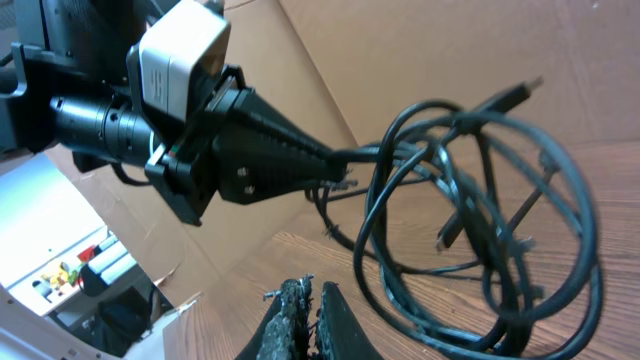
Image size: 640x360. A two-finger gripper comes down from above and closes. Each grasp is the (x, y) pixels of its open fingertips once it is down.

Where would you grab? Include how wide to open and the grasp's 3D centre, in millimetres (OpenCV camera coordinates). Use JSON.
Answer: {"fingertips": [[509, 218], [533, 219]], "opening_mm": 35, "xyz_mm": [308, 62, 488]}

